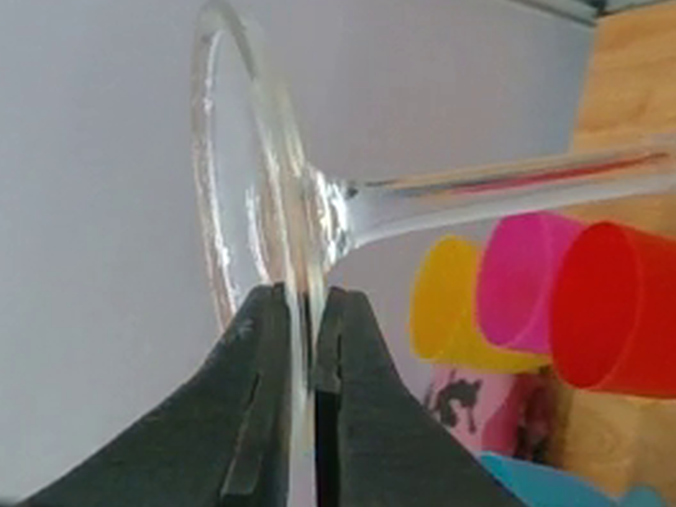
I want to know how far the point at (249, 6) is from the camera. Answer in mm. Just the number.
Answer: 884
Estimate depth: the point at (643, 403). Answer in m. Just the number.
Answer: 0.754
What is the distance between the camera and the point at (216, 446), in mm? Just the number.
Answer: 90
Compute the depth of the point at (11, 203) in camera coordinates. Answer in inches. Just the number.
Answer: 33.1
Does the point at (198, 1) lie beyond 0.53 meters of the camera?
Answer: yes
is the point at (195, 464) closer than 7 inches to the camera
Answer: yes
